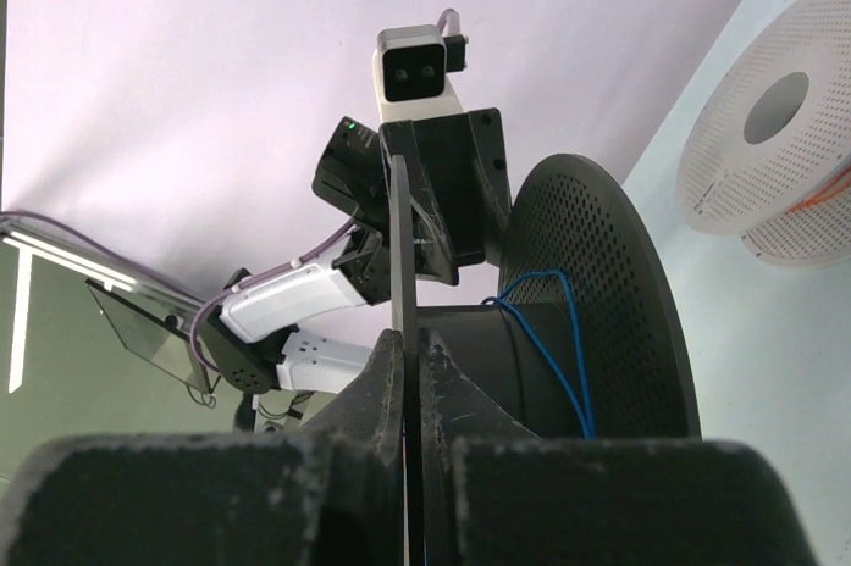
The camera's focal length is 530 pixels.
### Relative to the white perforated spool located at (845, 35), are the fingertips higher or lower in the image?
In the image, the fingertips appear lower than the white perforated spool located at (845, 35).

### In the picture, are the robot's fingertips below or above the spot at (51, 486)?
The robot's fingertips appear above the spot at (51, 486) in the picture.

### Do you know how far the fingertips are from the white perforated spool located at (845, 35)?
Something like 0.375 m.

